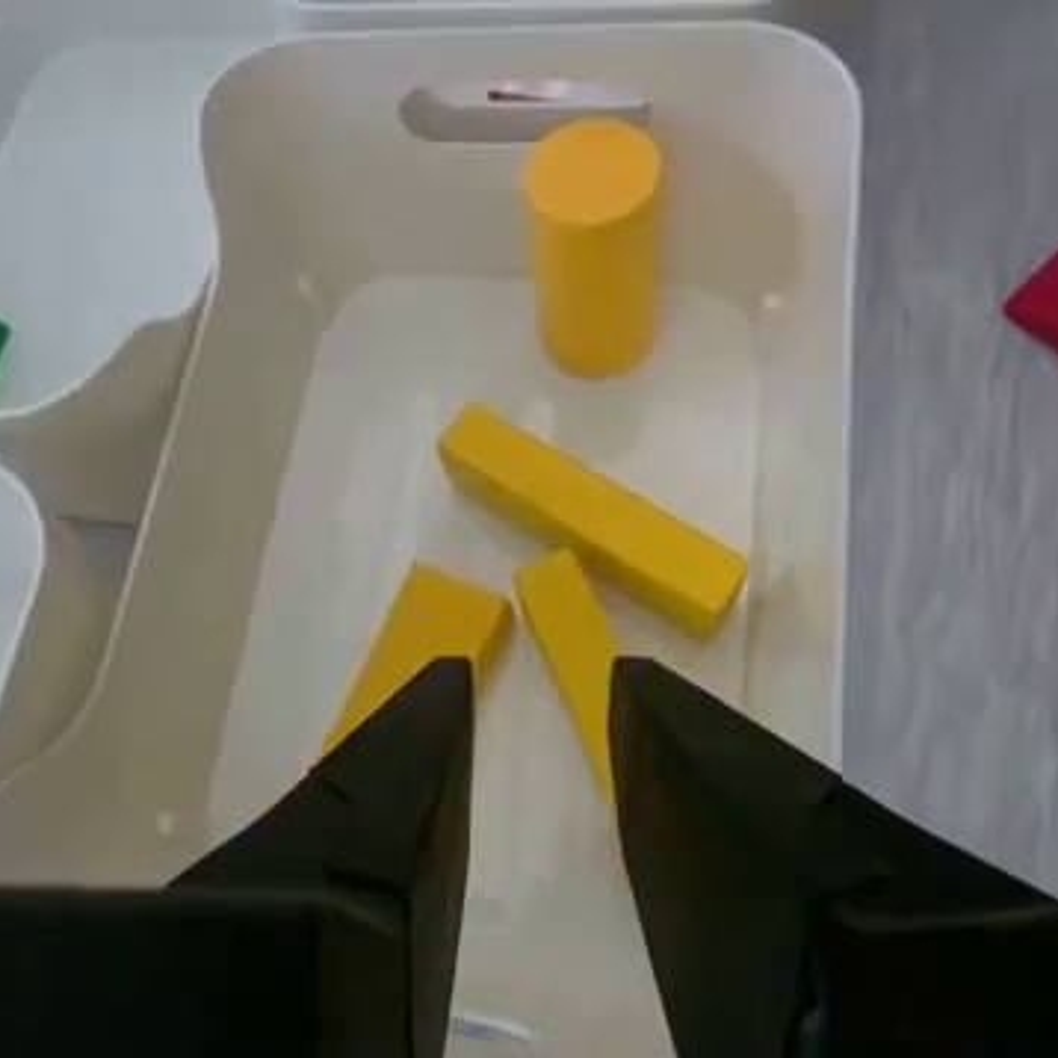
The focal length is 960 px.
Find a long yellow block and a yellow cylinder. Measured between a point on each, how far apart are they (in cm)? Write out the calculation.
Long yellow block: at (636, 545), depth ~ 21.7 cm
Yellow cylinder: at (589, 175), depth ~ 20.5 cm
Difference across the image ~ 8.0 cm
Depth difference = 21.7 - 20.5 = 1.2 cm
Total distance = sqrt(difference across the image**2 + depth difference**2) = sqrt(8.0**2 + 1.2**2) = 8.1 cm
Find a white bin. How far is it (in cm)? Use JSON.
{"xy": [367, 329], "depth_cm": 27.4}
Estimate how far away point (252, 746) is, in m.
0.24
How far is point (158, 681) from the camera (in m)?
0.21
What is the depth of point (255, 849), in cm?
6.5
